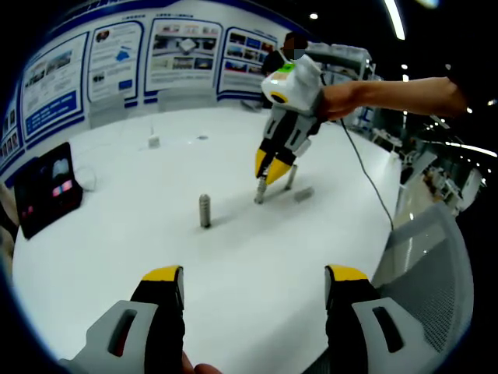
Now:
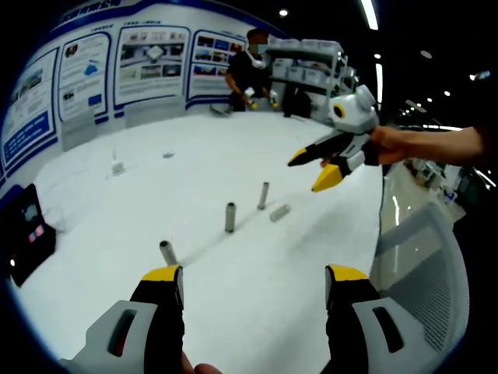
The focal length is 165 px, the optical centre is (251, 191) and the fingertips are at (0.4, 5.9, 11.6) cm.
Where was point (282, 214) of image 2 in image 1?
[305, 196]
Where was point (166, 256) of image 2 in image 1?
[201, 212]
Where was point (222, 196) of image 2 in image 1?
[250, 176]
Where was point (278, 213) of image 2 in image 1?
[302, 194]
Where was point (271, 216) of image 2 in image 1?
[296, 196]
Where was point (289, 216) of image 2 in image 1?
[311, 199]
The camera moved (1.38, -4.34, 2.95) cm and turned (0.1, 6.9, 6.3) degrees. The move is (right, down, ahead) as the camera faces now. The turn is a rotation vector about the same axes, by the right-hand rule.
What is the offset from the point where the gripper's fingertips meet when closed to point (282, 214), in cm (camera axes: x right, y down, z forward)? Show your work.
In image 1: (305, 196)
Lens distortion: small
Without the rotation = (305, 196) rotated by (-0.1, -6.9, -6.3) degrees = (284, 191)
Shift in y = 191 - 214 = -23 px
Pixels from centre = 191 - 191 = 0 px
Depth = (focal length * move down - pixels from centre * move ahead) / shift = (165 * (-4.34) - 0 * 2.95) / (-23) = (-716.1 - 0) / (-23) = -716.1 / (-23) = 31.1 cm
Right of the camera ≈ 5.8 cm
Down from the camera ≈ 4.5 cm
Offset = (right, down, depth) - fingertips = (5.8, 4.5, 31.1) - (0.4, 5.9, 11.6) = (5.4, -1.4, 19.5) cm
Between the fingers? no
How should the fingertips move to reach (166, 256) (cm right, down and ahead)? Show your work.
In image 1: (201, 212)
Lens distortion: too large to triangulate
Depth by eye ≈ 16.9 cm
Right of the camera ≈ -10.2 cm
Down from the camera ≈ 7.9 cm
Offset = (right, down, depth) - fingertips = (-10.2, 7.9, 16.9) - (0.4, 5.9, 11.6) = (-10.6, 2.0, 5.3) cm
Between the fingers? no
